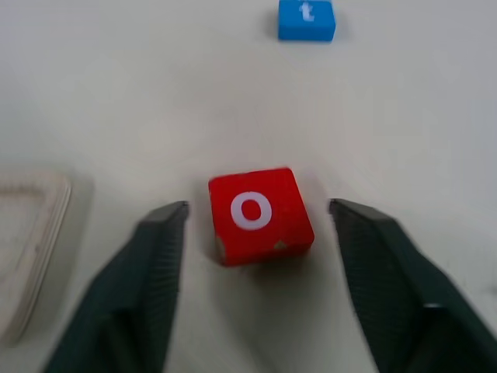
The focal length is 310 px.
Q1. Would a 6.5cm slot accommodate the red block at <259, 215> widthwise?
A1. yes

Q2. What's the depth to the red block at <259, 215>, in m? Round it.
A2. The camera is separated from the red block at <259, 215> by 0.10m.

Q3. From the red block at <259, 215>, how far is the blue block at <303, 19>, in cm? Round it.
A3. Taking depth into account, the red block at <259, 215> and the blue block at <303, 19> are 12cm apart.

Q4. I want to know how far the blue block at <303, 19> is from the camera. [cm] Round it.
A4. The camera is separated from the blue block at <303, 19> by 16cm.

